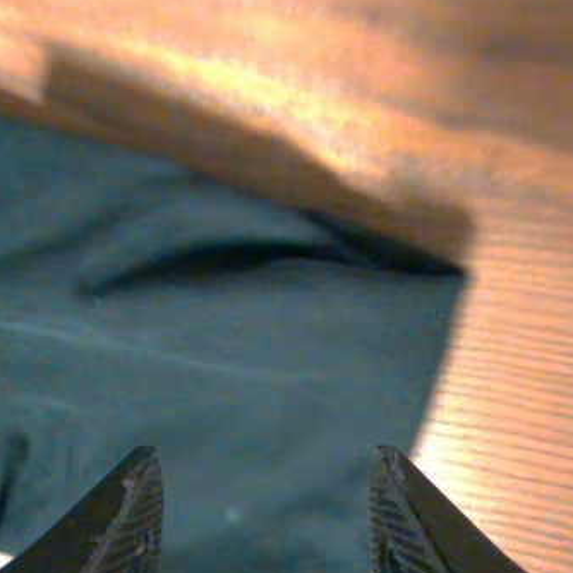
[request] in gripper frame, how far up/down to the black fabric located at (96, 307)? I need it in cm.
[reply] It's 3.0 cm down in the gripper's frame.
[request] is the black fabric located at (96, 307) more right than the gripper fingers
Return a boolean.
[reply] False
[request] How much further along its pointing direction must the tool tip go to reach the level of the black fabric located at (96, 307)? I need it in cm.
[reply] About 12.8 cm, forward only.
